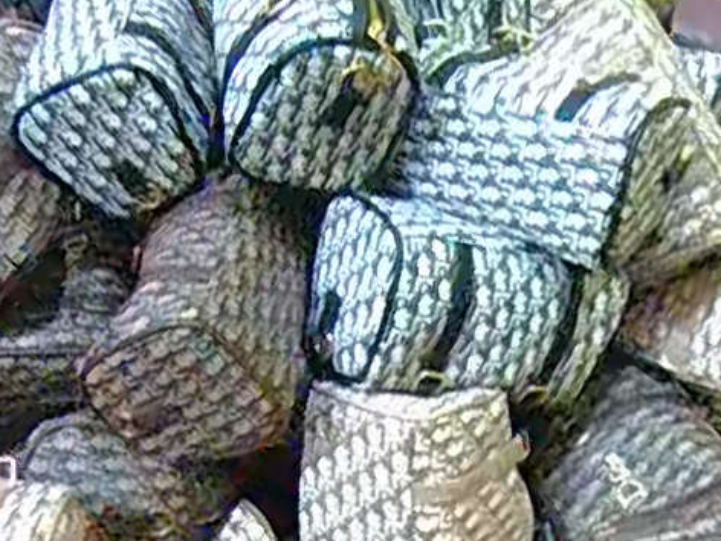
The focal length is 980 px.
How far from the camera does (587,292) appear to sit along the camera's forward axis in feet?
2.51

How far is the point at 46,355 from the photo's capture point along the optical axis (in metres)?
0.80

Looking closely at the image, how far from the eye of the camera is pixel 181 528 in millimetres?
762

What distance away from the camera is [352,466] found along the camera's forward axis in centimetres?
72.3

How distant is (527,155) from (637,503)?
324 millimetres

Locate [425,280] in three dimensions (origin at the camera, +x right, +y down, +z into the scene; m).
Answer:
(0.045, 0.007, 0.693)

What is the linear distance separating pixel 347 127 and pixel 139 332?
8.28 inches

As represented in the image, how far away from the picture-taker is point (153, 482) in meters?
0.75

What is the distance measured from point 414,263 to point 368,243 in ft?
0.14

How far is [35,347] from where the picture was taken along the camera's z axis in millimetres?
796

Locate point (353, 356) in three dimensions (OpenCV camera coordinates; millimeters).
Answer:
(-5, 64, 723)

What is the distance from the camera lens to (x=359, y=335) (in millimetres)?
719

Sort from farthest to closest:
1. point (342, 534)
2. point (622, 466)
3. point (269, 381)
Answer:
1. point (622, 466)
2. point (342, 534)
3. point (269, 381)

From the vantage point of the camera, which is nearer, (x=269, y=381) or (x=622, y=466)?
(x=269, y=381)

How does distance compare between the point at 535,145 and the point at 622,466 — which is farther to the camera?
the point at 622,466

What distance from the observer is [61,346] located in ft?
2.64

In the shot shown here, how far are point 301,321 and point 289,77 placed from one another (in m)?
0.18

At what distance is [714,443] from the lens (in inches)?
32.47

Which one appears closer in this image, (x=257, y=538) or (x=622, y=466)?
(x=257, y=538)

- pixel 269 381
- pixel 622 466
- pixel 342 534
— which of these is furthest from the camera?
pixel 622 466

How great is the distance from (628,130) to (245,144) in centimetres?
26.5

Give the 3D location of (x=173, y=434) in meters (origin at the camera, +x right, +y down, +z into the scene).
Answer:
(-0.134, 0.118, 0.690)

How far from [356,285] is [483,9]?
1.149ft
